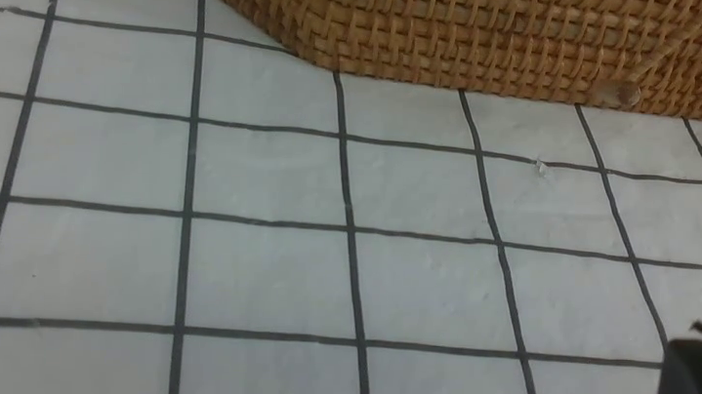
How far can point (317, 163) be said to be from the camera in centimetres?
29.9

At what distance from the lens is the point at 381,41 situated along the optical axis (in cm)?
30.7

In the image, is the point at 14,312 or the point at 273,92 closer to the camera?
the point at 14,312

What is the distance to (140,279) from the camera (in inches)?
9.81

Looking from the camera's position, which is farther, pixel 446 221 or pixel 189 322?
pixel 446 221

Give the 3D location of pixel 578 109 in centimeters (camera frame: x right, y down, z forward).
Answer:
(9.2, -3.5, 35.2)

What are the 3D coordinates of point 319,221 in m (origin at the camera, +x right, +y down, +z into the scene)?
(-0.010, 0.008, 0.281)

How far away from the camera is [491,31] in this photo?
11.98 inches

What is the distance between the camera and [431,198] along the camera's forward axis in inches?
11.87

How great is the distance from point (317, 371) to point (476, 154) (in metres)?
0.115

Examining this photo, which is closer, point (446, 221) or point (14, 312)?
point (14, 312)

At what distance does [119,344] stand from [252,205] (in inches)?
2.54

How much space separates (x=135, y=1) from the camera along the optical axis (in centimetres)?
33.0

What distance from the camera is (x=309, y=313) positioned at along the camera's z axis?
25.5cm

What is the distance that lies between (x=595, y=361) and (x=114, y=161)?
16.1cm

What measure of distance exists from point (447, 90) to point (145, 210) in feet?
0.424

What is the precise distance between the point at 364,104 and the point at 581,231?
0.090 metres

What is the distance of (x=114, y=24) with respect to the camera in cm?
31.9

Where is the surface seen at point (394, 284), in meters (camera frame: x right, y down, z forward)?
(0.014, 0.027, 0.271)

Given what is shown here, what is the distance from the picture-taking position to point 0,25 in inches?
12.01

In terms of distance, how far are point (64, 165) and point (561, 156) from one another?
0.587 ft
